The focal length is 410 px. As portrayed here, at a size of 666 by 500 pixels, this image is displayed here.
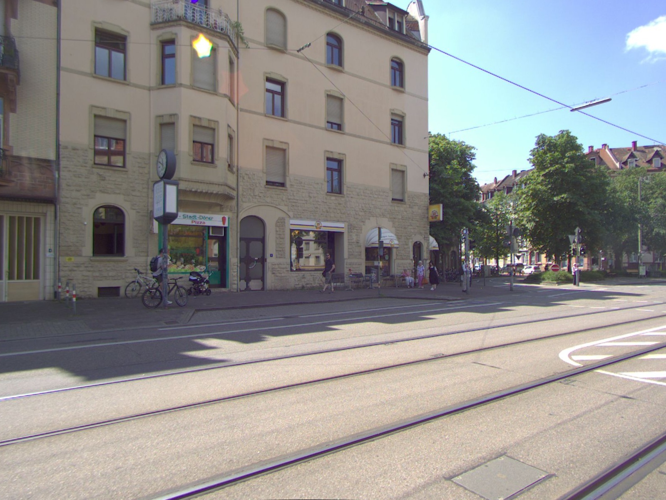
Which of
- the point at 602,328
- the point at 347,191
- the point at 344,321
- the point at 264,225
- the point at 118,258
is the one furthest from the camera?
the point at 347,191

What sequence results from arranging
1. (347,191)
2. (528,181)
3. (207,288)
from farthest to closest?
1. (528,181)
2. (347,191)
3. (207,288)

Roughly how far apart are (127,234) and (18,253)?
12.4ft

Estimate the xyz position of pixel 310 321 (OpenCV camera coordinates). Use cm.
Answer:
(-60, 184, 1097)

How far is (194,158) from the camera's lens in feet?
57.0

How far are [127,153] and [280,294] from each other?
27.8ft

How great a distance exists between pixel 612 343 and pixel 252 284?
15.4 metres

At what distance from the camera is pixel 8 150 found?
14194 millimetres

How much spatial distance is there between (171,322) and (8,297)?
792 centimetres

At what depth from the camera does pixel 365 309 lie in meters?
14.2

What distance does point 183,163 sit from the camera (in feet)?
55.4

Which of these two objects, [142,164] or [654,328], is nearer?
[654,328]

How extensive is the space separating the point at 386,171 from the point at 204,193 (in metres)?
12.2

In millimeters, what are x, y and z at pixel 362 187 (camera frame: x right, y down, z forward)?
(1716, -3551, 24379)

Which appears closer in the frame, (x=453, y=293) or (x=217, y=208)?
(x=217, y=208)

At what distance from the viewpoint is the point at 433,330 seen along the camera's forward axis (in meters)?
8.78

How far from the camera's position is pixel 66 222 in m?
15.2

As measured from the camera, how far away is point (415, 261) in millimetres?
27784

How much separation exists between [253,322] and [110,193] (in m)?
9.55

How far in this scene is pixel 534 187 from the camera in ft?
122

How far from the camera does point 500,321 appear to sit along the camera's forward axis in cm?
1016

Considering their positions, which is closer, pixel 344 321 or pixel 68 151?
pixel 344 321

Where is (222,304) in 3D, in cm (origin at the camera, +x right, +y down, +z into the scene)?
(-392, 186, 1433)
